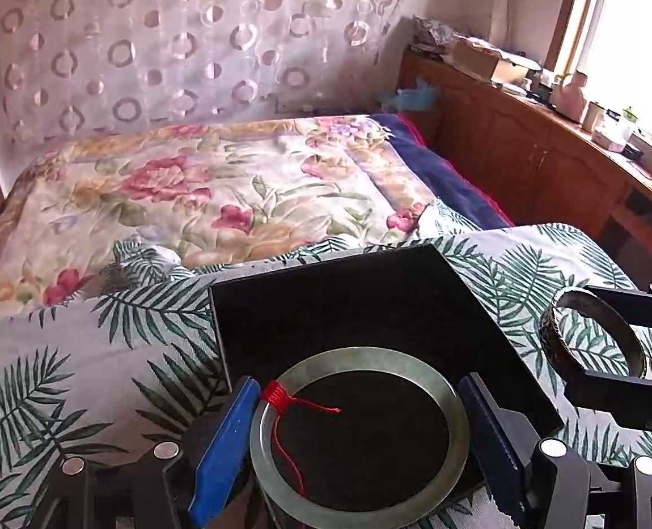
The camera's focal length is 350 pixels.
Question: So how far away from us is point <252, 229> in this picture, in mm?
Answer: 727 mm

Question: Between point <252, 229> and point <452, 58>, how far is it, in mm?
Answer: 1534 mm

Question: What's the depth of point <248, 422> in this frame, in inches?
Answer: 3.9 in

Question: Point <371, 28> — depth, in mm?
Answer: 1649 mm

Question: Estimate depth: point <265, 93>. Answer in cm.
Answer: 177.7 cm

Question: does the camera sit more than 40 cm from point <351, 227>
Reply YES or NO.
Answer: YES

